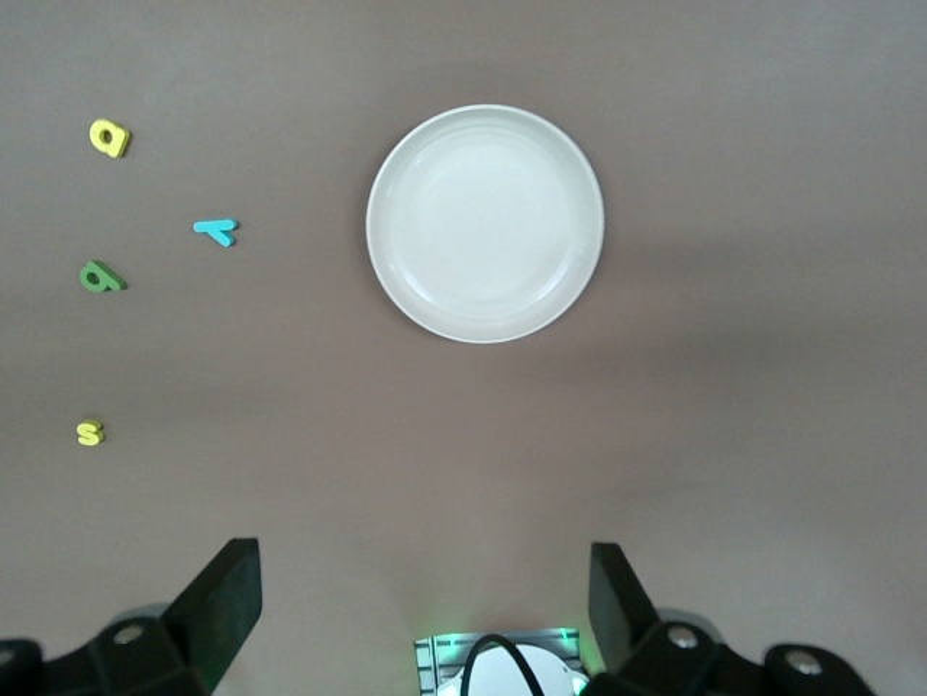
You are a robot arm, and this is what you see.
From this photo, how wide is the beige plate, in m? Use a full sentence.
The beige plate is roughly 0.201 meters across.

